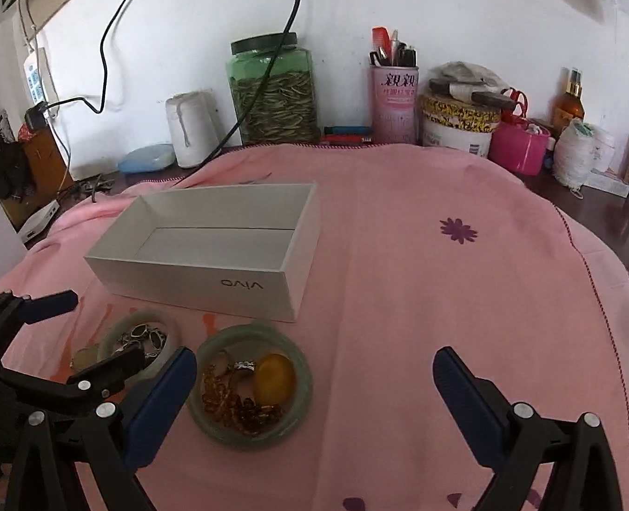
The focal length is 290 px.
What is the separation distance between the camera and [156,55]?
0.333 meters

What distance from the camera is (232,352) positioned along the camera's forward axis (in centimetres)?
16.4

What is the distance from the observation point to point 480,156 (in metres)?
0.306

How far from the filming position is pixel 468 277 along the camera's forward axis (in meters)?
0.187

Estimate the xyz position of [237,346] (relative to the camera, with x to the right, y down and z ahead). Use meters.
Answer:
(-0.048, 0.056, 0.167)

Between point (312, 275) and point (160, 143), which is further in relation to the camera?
point (160, 143)

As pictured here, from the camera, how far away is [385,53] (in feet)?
0.932

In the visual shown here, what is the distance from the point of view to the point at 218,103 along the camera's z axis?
0.398m

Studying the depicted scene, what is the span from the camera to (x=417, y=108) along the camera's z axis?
12.63 inches

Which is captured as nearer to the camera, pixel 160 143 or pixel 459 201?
pixel 459 201

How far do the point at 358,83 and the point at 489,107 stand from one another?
0.611ft

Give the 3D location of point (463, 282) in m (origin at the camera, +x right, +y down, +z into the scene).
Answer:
(0.107, 0.019, 0.184)

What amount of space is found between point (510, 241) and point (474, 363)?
0.130 metres

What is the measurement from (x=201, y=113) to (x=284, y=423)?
16.26 inches

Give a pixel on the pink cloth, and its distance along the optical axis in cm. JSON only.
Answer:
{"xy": [409, 245], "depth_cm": 21.8}

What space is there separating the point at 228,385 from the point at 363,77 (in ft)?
1.326

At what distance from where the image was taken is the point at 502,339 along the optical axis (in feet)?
0.484

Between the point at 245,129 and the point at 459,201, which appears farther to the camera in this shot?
the point at 245,129

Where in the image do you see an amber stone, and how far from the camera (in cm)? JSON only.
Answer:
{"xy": [274, 377], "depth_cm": 13.5}
